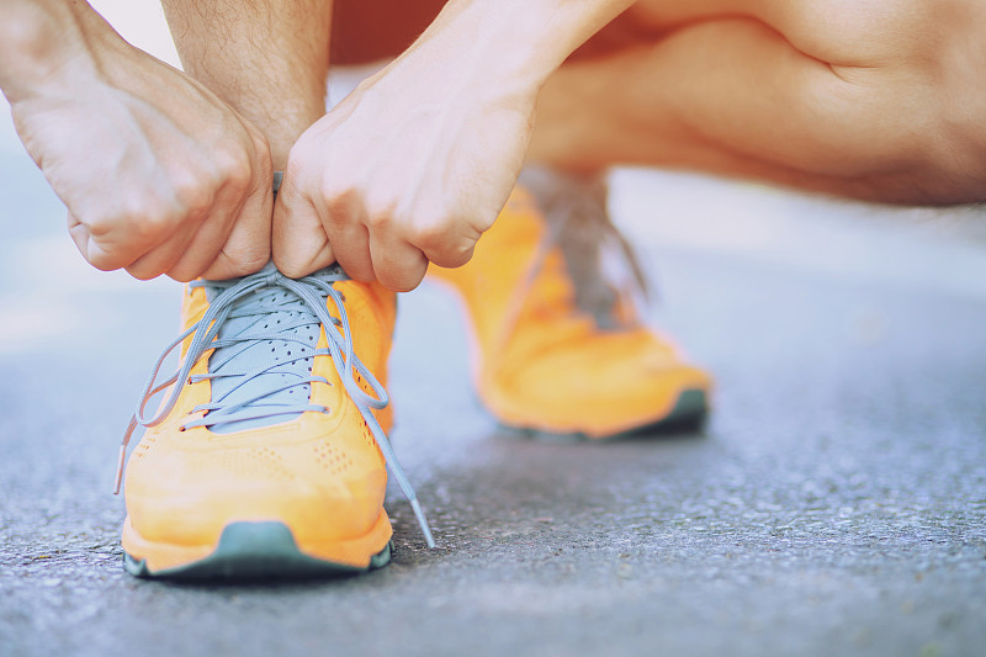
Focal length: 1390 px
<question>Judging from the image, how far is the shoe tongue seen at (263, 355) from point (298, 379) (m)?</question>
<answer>0.024 metres</answer>
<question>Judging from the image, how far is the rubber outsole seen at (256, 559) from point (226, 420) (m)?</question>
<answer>0.075 metres</answer>
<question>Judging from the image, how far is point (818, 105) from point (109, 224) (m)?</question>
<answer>0.338 metres</answer>
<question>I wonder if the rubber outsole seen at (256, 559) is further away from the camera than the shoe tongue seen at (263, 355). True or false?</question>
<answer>False</answer>
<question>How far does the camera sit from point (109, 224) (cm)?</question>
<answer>57.1 centimetres</answer>
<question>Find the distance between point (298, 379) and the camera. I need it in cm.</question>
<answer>60.5 centimetres</answer>
